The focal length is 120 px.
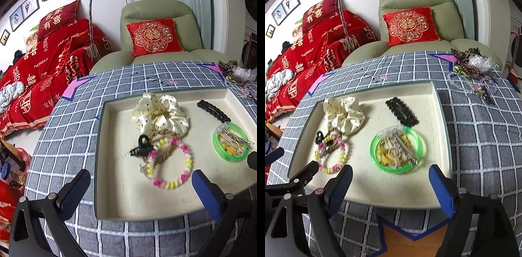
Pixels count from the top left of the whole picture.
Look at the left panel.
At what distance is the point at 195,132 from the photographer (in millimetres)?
188

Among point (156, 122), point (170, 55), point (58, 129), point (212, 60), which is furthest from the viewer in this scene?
point (170, 55)

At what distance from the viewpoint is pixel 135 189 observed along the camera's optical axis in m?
0.153

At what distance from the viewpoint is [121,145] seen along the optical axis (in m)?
0.204

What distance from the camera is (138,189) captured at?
0.153 m

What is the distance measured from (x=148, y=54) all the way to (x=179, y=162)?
2.962ft

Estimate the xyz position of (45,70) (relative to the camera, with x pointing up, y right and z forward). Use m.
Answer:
(0.775, -1.115, 1.203)

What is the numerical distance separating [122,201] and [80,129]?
0.177 meters

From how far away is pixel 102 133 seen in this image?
20.0 cm

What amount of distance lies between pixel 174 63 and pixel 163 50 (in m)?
0.544

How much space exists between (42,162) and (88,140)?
0.441ft

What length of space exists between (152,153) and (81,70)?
865 mm

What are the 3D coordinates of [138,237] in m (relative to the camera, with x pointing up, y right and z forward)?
(-0.140, 0.008, 0.109)

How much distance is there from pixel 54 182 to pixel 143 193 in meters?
0.169

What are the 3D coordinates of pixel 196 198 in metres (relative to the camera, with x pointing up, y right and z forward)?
(-0.093, 0.088, 0.124)

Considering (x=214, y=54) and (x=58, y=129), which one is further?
(x=214, y=54)

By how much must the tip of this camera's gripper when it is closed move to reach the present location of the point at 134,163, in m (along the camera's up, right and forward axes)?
(-0.011, -0.004, 0.050)

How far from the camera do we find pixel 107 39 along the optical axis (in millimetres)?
1285

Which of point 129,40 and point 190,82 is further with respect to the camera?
point 129,40

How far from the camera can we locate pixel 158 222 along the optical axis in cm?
11.8

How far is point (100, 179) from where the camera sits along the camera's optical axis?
0.497 ft

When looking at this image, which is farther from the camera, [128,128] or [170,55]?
[170,55]

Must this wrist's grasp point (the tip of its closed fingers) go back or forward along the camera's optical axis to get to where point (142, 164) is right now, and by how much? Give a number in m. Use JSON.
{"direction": "forward", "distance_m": 0.046}

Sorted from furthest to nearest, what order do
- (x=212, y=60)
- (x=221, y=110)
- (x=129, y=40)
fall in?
(x=129, y=40) > (x=212, y=60) > (x=221, y=110)

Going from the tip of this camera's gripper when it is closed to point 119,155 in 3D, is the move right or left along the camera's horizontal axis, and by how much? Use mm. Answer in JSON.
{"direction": "left", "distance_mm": 29}

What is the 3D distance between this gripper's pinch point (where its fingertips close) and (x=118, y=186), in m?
0.060

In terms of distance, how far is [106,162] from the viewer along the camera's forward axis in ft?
0.595
